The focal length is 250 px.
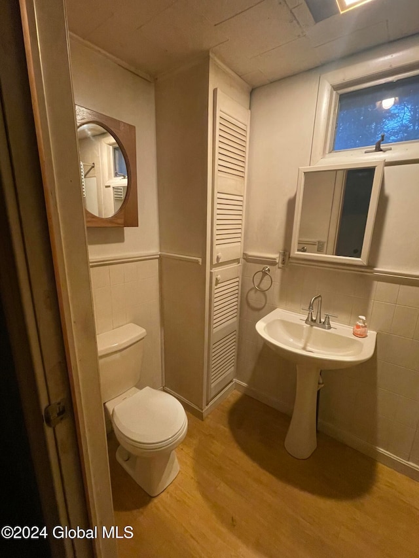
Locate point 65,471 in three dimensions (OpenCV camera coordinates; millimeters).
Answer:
(-348, 465, 604)

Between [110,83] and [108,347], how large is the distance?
1.45 metres

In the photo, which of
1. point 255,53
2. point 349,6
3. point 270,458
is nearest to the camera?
point 349,6

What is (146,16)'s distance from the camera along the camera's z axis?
1.06 metres

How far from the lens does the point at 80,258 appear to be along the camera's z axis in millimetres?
559

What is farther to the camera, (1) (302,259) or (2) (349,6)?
(1) (302,259)

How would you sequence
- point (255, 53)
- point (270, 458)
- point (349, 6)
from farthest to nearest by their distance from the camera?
point (270, 458)
point (255, 53)
point (349, 6)

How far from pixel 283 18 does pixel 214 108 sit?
0.46 meters

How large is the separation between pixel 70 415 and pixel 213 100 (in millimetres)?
1550

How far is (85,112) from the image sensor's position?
4.01 ft

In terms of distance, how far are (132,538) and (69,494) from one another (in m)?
0.86

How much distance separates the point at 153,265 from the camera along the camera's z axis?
5.86ft

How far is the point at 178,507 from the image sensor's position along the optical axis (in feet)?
4.22

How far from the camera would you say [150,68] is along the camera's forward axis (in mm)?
1449

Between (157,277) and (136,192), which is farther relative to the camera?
(157,277)

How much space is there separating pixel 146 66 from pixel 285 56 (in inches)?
30.2

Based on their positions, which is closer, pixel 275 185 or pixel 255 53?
pixel 255 53

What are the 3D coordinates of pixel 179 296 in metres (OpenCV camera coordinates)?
(-0.21, 0.12, 1.76)

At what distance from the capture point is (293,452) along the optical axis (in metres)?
1.57

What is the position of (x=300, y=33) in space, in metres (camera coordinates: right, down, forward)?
(0.42, -1.12, 1.15)

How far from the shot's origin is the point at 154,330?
188 centimetres

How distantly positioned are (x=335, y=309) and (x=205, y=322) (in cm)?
81

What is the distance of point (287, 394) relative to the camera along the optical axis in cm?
185
